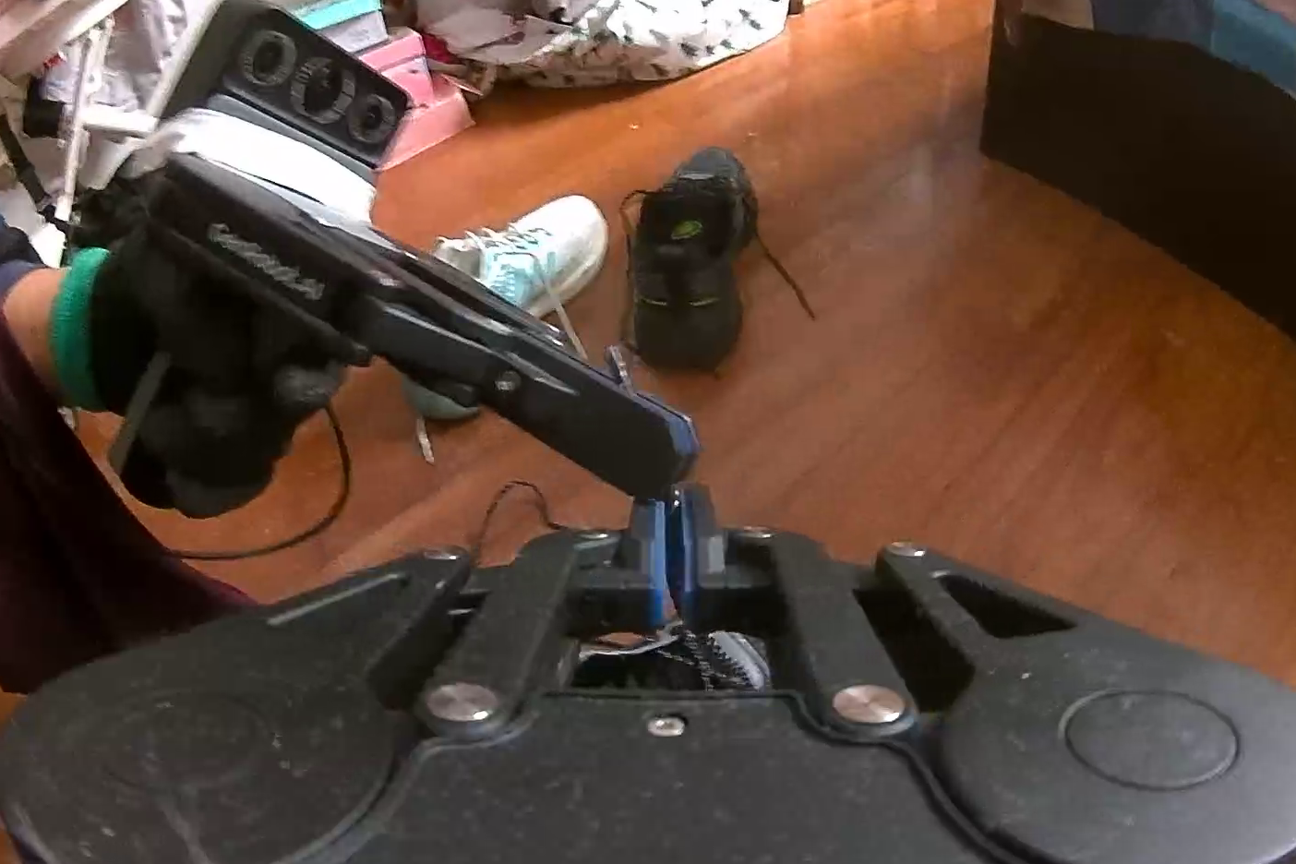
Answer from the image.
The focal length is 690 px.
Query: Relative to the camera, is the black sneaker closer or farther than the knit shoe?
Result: farther
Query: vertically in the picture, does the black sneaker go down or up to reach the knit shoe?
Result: down
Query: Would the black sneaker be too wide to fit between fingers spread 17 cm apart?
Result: no
